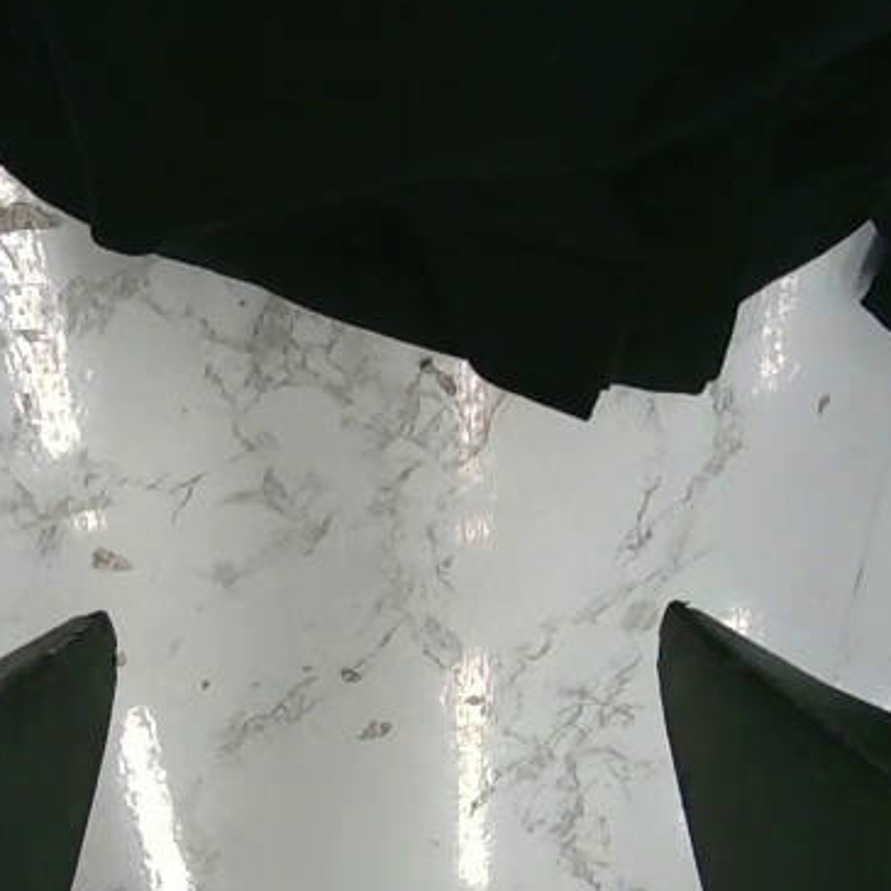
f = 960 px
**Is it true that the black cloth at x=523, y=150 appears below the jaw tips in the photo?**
No.

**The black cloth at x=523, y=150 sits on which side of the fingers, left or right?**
Looks like right.

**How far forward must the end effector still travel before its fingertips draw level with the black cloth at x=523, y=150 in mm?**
73 mm in the pointing direction.

